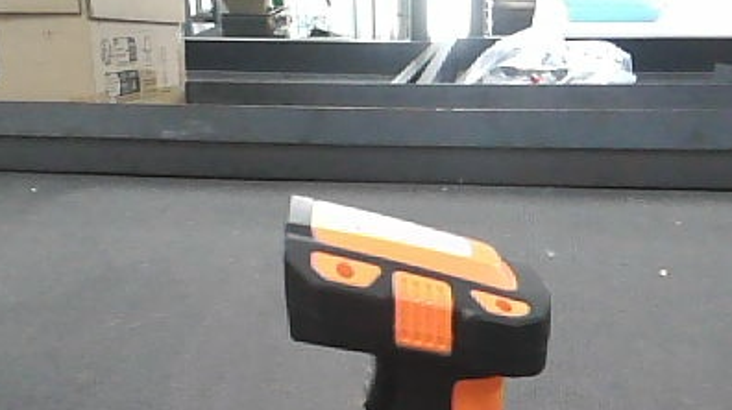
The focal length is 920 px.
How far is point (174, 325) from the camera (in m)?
0.670
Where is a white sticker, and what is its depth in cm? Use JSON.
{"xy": [335, 217], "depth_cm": 32.6}
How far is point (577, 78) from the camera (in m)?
1.552
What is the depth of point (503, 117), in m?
0.912
